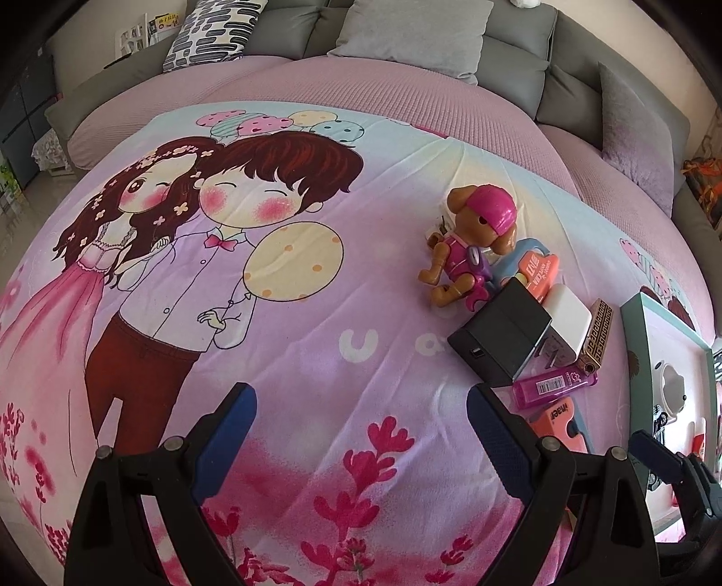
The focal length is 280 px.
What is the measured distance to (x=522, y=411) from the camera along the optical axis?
0.138 metres

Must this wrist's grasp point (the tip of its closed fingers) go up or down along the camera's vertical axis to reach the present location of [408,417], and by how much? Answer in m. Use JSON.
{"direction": "down", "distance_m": 0.019}

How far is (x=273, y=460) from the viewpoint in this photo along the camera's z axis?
113 millimetres

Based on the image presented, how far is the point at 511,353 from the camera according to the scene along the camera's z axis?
0.126m

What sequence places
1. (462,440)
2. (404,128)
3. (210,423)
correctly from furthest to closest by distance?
(404,128) → (462,440) → (210,423)

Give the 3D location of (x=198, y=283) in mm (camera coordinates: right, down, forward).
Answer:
(-103, -17, 154)

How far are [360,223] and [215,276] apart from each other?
10.4cm

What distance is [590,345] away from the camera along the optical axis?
0.463 ft

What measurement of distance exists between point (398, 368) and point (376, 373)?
12 mm

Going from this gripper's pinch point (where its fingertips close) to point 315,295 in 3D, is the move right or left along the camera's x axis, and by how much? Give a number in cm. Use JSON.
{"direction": "left", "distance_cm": 2.5}

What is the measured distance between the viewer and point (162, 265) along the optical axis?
0.517 ft

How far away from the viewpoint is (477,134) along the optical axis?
0.326 meters

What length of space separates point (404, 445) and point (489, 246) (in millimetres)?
120

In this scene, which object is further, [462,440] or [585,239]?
[585,239]

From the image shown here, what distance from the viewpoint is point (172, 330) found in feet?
0.449

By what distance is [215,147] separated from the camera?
0.217 metres

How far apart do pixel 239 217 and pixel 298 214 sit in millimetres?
44

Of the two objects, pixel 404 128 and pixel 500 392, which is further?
pixel 404 128

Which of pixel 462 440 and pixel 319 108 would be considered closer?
pixel 462 440

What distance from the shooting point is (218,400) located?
123 millimetres

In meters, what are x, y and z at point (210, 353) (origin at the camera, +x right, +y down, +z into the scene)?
(-0.081, 0.023, 0.134)

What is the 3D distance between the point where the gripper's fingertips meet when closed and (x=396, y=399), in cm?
2.2

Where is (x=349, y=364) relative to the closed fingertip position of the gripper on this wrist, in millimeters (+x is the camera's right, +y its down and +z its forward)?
(-5, -7, 11)

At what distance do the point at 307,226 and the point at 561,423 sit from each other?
0.205 m

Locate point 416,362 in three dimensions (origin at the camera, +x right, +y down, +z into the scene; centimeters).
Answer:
(3.1, 2.8, 14.7)

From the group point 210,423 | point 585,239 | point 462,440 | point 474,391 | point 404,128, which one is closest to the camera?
point 210,423

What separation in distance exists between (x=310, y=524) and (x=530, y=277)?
0.197 m
